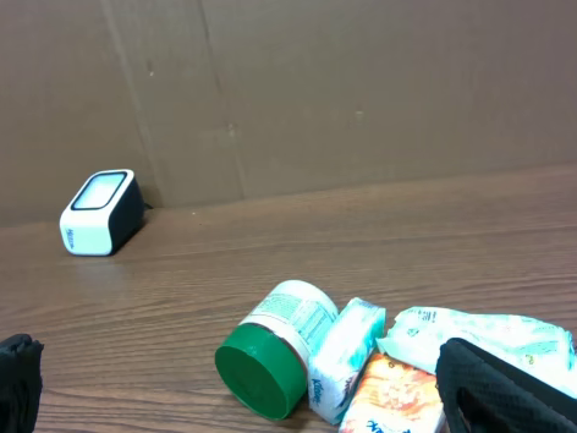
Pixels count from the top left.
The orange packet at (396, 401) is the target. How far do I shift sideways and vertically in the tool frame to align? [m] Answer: Right by 0.093 metres; down by 0.142 metres.
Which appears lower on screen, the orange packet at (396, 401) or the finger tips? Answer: The orange packet at (396, 401).
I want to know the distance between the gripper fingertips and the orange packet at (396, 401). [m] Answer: 0.200 metres.
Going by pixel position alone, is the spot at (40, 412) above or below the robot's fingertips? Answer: Below.
